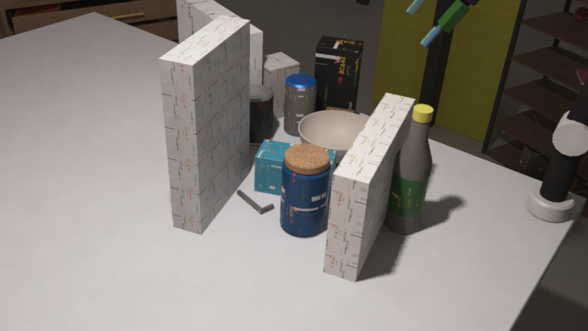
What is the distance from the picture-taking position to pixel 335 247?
2.950 feet

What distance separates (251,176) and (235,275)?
26.9 cm

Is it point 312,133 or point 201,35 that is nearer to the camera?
point 201,35

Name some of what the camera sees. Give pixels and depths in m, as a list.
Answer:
- bowl (331,130): 1.269 m
- box (365,186): 0.821 m
- can (298,100): 1.228 m

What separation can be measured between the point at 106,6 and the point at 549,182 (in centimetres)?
182.0

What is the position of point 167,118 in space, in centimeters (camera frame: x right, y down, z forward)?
(-19.0, -7.1, 89.0)

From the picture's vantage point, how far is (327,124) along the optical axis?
126.8cm

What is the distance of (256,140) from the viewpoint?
48.38 inches

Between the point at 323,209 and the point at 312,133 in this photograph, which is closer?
the point at 323,209

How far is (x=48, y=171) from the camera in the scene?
1128 mm

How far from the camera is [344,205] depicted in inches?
33.54

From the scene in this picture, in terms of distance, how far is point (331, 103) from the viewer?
52.13 inches

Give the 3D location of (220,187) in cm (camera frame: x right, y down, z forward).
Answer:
(-12.8, 3.8, 102.6)

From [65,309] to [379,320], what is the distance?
45.3 cm

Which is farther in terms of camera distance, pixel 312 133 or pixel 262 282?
pixel 312 133

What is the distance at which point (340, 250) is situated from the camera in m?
0.898

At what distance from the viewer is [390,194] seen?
100.5 centimetres

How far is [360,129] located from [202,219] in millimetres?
430
